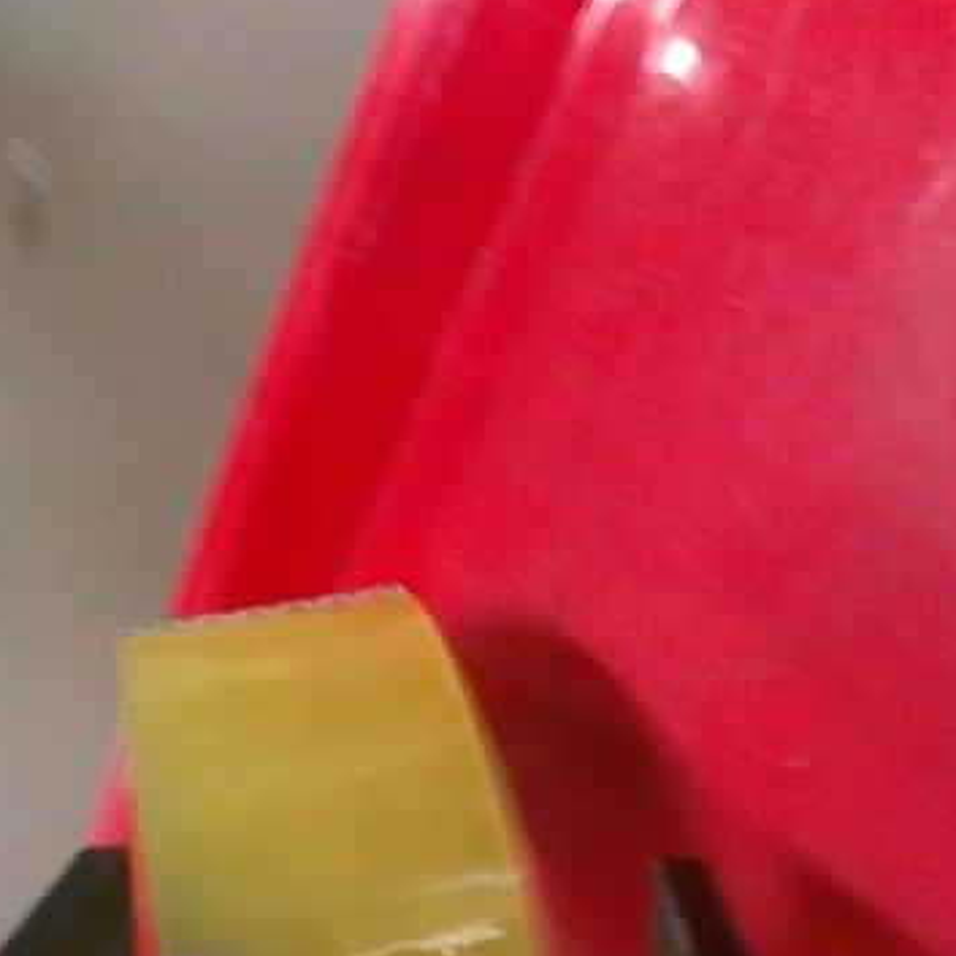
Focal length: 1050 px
Question: If I want the fingers aimed exactly at the tape at (331, 886), how do I shift them without going forward? I need it in m.
Answer: left by 0.006 meters; up by 0.018 meters

